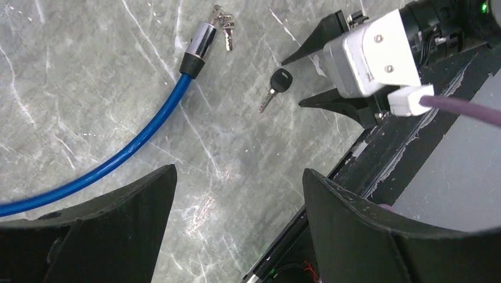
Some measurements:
Which way is the key at [280, 82], left or right of the gripper jaws?
Answer:
Right.
How far forward must the end effector still travel before its fingertips draw even with the key at [280, 82]? A rough figure will do.
Answer:
19 cm.
